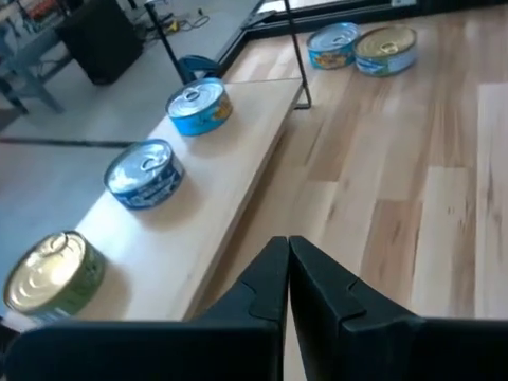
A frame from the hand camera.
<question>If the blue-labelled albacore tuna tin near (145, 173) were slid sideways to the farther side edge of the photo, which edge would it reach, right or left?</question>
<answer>right</answer>
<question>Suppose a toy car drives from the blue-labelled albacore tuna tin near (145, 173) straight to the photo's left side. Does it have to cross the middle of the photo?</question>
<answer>no</answer>
